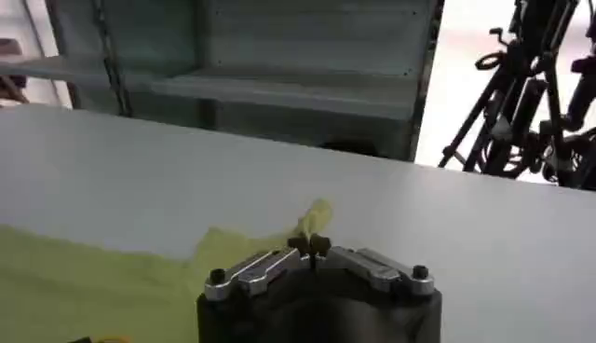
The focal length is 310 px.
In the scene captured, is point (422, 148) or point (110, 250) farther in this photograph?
point (422, 148)

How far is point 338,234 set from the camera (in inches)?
10.34

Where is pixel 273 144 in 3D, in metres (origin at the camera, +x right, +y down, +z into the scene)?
(-0.040, -0.047, 0.431)

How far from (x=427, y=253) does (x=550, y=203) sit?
16.3 cm

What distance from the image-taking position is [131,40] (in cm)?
101.5

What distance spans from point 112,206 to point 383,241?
0.850 ft

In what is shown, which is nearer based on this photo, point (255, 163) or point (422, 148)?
point (255, 163)

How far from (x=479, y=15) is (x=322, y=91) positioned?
1.929 feet

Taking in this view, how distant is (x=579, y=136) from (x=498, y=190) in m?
0.73

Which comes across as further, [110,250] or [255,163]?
[255,163]

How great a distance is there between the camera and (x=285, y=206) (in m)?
0.30

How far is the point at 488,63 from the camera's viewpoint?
937 millimetres

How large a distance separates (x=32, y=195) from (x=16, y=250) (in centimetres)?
9.7

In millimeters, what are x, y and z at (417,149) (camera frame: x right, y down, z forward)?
(464, -112, 1231)

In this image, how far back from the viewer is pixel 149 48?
3.546 feet

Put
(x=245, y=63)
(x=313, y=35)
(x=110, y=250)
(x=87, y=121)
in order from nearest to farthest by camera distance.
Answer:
1. (x=110, y=250)
2. (x=87, y=121)
3. (x=313, y=35)
4. (x=245, y=63)

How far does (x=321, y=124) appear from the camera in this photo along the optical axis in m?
1.25

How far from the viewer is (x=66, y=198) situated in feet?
1.03

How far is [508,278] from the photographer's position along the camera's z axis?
0.22m

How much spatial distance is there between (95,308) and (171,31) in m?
1.21

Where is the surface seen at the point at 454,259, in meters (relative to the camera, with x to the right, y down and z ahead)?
(0.119, 0.063, 0.237)

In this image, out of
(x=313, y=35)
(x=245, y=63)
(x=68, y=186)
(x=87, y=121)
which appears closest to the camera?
(x=68, y=186)

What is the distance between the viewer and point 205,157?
39.7cm
